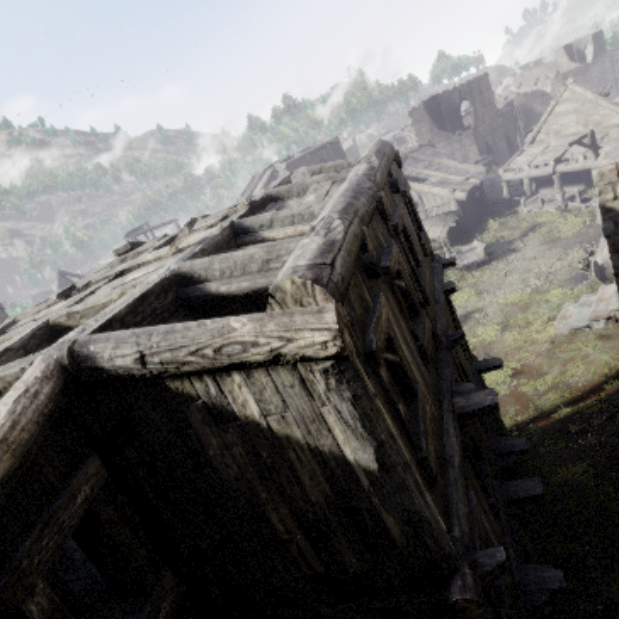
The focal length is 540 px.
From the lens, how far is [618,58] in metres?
79.7

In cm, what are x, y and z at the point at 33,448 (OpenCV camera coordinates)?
(-204, 103, 384)

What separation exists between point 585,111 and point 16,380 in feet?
121

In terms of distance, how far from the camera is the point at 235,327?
4.16m

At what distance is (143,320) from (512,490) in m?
7.00

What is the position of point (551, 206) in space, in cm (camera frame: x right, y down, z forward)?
(1501, -618, 3545)

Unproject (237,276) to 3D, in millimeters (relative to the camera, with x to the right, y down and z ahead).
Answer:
(-845, -352, 6330)

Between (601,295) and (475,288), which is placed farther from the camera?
(475,288)

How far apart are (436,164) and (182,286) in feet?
128

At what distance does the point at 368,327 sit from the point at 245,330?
4.44 ft

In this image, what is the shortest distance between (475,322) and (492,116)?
129 ft

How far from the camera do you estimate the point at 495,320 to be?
24616 millimetres

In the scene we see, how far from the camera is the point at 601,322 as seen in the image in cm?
2055

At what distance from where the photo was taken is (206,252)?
7.44 m

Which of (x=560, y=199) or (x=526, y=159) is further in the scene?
(x=526, y=159)

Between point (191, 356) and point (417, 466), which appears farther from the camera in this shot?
point (417, 466)

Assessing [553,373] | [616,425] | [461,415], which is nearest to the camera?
[461,415]

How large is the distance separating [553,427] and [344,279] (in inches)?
574

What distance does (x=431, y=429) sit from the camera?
18.3ft

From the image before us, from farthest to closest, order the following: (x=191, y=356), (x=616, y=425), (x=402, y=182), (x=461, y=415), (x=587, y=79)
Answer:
(x=587, y=79)
(x=616, y=425)
(x=402, y=182)
(x=461, y=415)
(x=191, y=356)

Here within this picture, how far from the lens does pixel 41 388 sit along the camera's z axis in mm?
4149

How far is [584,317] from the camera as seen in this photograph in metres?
21.2

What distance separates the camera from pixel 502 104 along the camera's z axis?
81.6m
